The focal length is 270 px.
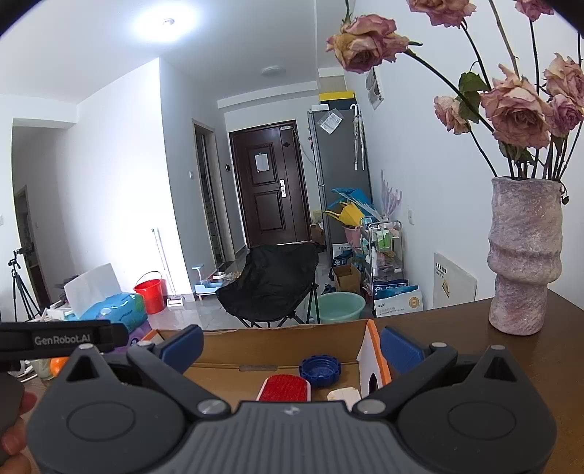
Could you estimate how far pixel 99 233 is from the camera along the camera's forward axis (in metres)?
2.562

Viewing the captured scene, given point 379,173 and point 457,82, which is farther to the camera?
point 379,173

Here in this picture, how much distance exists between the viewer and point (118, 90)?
6.883 ft

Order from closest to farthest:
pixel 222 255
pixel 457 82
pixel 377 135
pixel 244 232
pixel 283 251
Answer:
1. pixel 457 82
2. pixel 283 251
3. pixel 377 135
4. pixel 222 255
5. pixel 244 232

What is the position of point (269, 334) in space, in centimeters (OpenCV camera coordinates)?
(-3.2, 9.6, 35.6)

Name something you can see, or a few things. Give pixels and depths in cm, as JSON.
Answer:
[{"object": "pink vase", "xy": [524, 255], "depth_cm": 27.2}, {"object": "red brush", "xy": [284, 389], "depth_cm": 26.6}, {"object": "blue lid", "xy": [320, 369], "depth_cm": 33.3}]

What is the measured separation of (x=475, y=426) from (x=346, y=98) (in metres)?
3.160

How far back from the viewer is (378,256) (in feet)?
6.025

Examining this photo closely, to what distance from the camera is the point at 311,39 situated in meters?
2.273

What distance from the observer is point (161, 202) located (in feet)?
8.004

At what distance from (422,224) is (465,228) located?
50.2 cm

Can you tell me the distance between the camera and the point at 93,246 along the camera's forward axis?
2617 millimetres

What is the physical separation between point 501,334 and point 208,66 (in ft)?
12.048

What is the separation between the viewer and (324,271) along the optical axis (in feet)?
9.516

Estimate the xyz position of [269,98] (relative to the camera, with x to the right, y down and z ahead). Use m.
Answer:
(-0.392, -2.755, 3.934)

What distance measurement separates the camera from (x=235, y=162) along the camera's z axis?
14.380ft

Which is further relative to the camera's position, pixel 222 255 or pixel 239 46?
pixel 222 255

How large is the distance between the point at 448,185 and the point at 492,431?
4.061 feet
